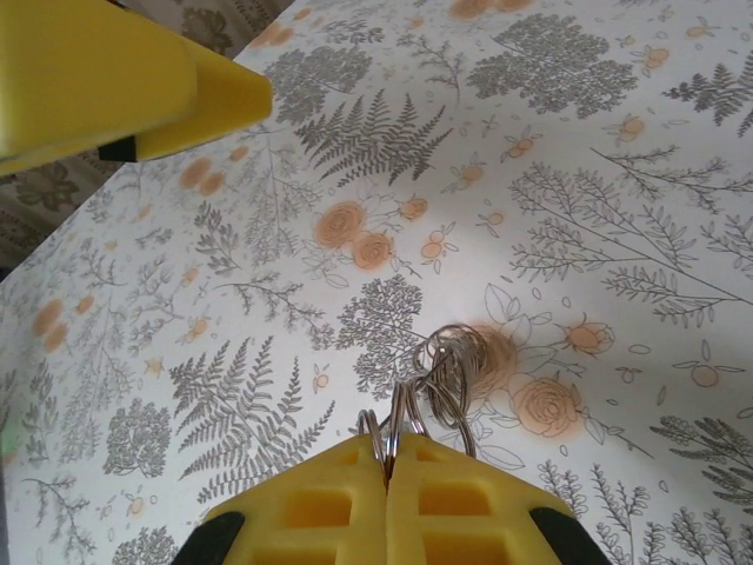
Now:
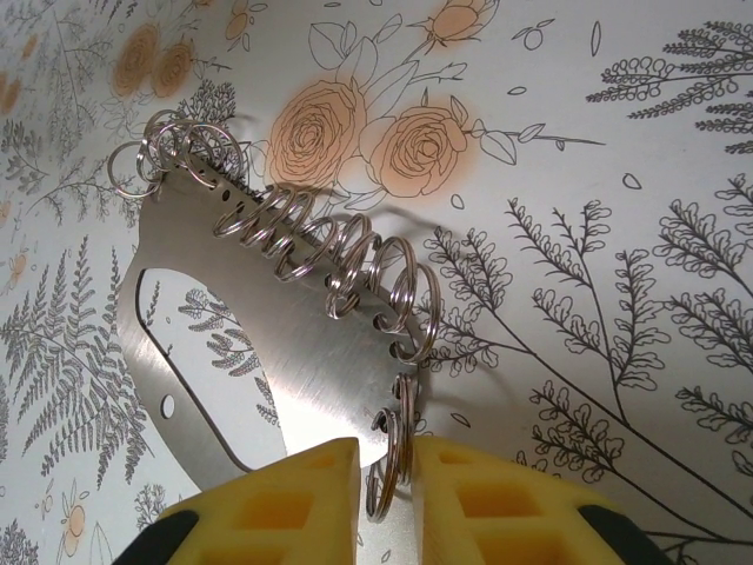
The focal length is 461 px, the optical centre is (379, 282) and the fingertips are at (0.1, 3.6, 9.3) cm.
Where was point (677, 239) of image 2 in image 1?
[680, 528]
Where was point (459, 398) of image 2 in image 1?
out of view
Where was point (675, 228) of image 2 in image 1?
[680, 522]
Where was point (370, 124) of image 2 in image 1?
[517, 373]
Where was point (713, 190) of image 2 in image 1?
[703, 510]
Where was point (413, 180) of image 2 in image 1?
[539, 424]
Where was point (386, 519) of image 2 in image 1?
out of view
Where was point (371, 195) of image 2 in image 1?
[509, 420]
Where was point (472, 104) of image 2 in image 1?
[584, 395]
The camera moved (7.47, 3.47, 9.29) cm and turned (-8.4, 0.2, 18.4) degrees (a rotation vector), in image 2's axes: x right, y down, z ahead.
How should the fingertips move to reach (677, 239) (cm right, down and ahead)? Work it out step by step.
Same point in image 1: (680, 528)
Lens distortion: small
Corrected for the turn = (680, 528) rotated by (8.4, -0.2, -18.4) degrees = (712, 349)
Disparity in y = 349 − 239 = 110 px
Pixels from centre = 349 − 282 = 67 px
Depth = (focal length × move down − pixels from centre × move ahead) / disparity = (461 × 3.47 − 67 × 9.29) / 110 = (1599.67 − 622.43) / 110 = 977.24 / 110 = 8.9 cm
Right of the camera = (x − centre x) × depth / focal length = (677 − 379) × 8.9 / 461 = 5.8 cm
Down from the camera = (y − centre y) × depth / focal length = (239 − 282) × 8.9 / 461 = -0.8 cm
From the fingertips = (right, down, depth) − fingertips = (5.8, -0.8, 8.9) − (0.1, 3.6, 9.3) = (5.7, -4.4, -0.4) cm
Would closing now pinch that exact spot? no
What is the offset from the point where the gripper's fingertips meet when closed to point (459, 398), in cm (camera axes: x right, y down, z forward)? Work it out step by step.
Same point in image 1: out of view, so can't triangulate
Estimated depth ≈ 10.1 cm
Right of the camera = (x − centre x) × depth / focal length = (459 − 379) × 10.1 / 461 = 1.8 cm
Down from the camera = (y − centre y) × depth / focal length = (398 − 282) × 10.1 / 461 = 2.5 cm
From the fingertips = (right, down, depth) − fingertips = (1.8, 2.5, 10.1) − (0.1, 3.6, 9.3) = (1.7, -1.1, 0.8) cm
Would closing now pinch that exact spot? maybe
